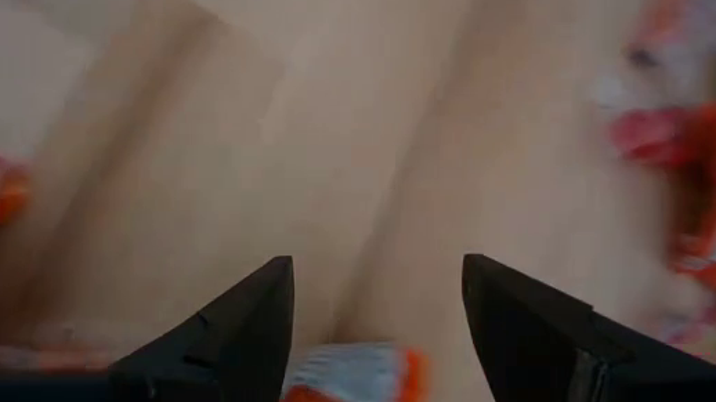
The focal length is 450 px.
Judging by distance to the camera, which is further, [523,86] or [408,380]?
[523,86]

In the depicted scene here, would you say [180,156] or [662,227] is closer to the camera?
[180,156]

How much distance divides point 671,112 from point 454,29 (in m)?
0.113

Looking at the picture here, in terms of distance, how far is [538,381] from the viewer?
7.5cm

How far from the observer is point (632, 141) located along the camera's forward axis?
18.7 cm

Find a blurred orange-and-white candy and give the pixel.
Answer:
(350, 381)

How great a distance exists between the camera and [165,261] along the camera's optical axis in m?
0.116

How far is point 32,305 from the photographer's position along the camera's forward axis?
0.336 ft

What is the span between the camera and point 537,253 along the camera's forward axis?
167 millimetres

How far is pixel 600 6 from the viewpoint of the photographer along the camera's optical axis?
0.192m

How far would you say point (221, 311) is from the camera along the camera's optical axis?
0.074m

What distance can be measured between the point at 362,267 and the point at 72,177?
84mm

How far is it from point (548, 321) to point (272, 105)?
0.306ft

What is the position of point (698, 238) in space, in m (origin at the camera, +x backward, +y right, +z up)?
(-0.190, 0.139, -0.015)

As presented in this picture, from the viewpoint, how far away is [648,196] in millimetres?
194

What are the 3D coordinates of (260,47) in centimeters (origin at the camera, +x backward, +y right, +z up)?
(-13.1, -2.9, 4.6)

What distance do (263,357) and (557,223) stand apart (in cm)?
13.3
